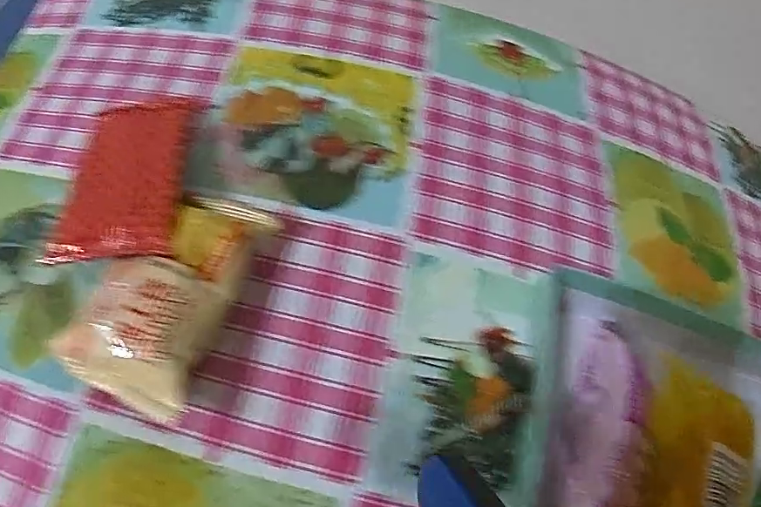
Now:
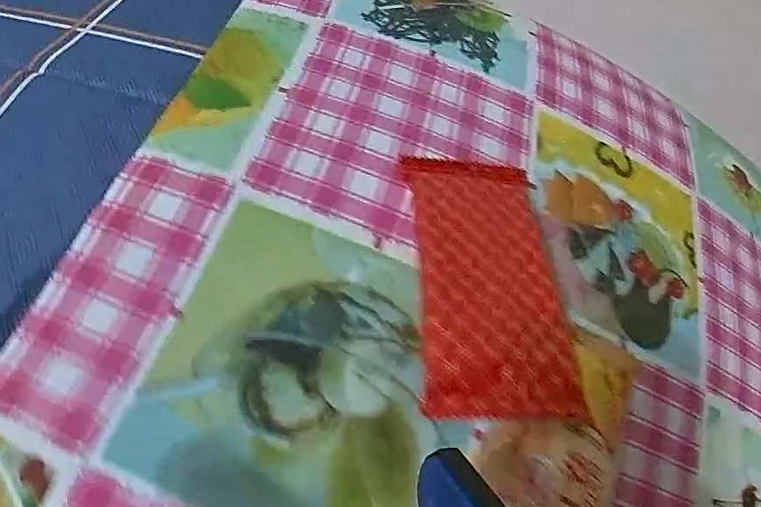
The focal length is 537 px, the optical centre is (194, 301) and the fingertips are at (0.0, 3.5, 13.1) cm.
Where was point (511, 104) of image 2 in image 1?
[214, 49]
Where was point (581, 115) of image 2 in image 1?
[287, 38]
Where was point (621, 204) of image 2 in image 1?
[315, 100]
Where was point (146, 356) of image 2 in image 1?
out of view
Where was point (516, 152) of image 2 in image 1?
[206, 85]
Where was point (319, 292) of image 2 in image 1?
[28, 214]
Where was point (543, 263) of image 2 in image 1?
[169, 158]
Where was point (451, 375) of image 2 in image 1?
[66, 242]
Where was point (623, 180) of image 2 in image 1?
[324, 81]
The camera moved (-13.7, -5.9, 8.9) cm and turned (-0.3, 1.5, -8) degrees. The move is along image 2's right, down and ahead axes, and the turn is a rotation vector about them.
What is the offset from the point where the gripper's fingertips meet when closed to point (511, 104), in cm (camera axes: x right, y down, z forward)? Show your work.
Match in image 1: (214, 49)
Lens distortion: too large to triangulate
Depth ≈ 23.0 cm
Right of the camera ≈ 16.4 cm
Down from the camera ≈ -10.3 cm
Offset = (right, down, depth) − fingertips = (16.4, -10.3, 23.0) − (0.0, 3.5, 13.1) = (16.4, -13.8, 9.9) cm
Would closing now pinch that exact spot? no
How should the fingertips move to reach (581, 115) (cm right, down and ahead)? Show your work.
Match in image 1: (287, 38)
Lens distortion: too large to triangulate
Depth ≈ 22.4 cm
Right of the camera ≈ 21.2 cm
Down from the camera ≈ -10.2 cm
Offset = (right, down, depth) − fingertips = (21.2, -10.2, 22.4) − (0.0, 3.5, 13.1) = (21.2, -13.7, 9.3) cm
Would closing now pinch that exact spot? no
